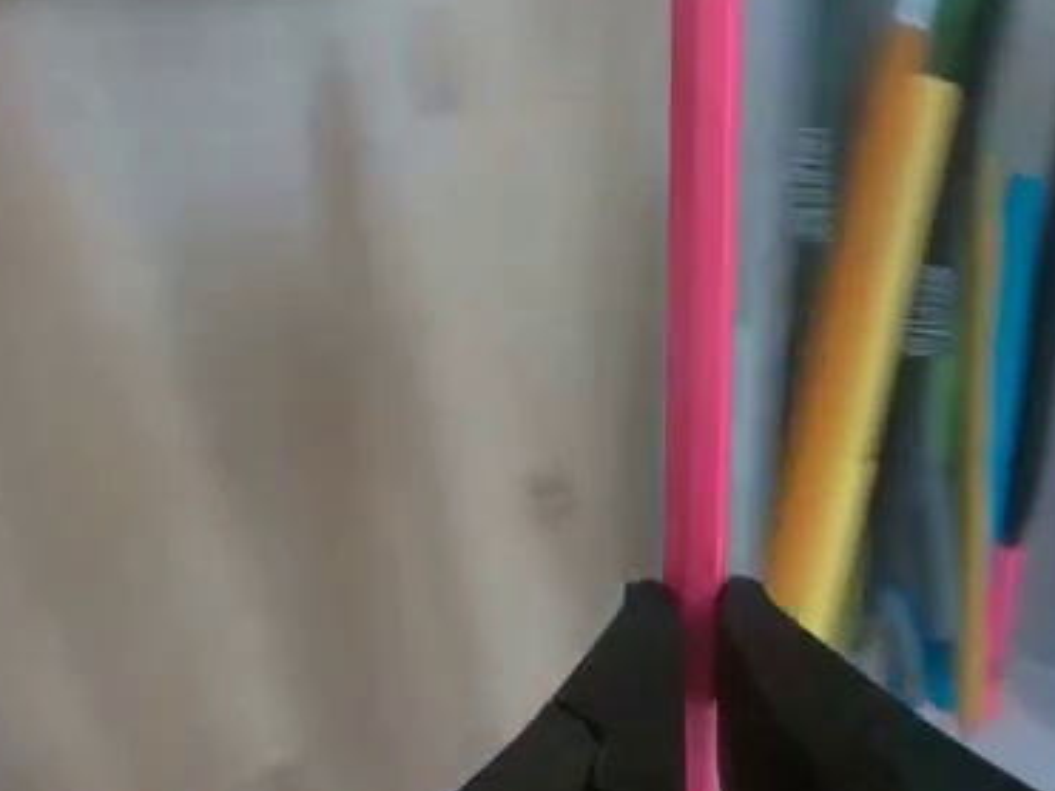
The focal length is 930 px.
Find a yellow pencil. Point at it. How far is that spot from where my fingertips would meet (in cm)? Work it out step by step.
Where the fingertips would meet: at (685, 620), depth: about 10.9 cm
Yellow pencil: at (914, 101), depth: about 17.5 cm
Ahead = object depth - fingertip depth = 17.5 - 10.9 = 6.6 cm
Right of the fingertips: about 5.0 cm
Down from the fingertips: about -8.7 cm
Distance = sqrt(ahead^2 + right^2 + down^2) = sqrt(6.6^2 + 5.0^2 + (-8.7)^2) = 12.0 cm
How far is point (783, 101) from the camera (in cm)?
17.8
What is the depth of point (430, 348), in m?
0.156
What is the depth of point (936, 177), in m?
0.182
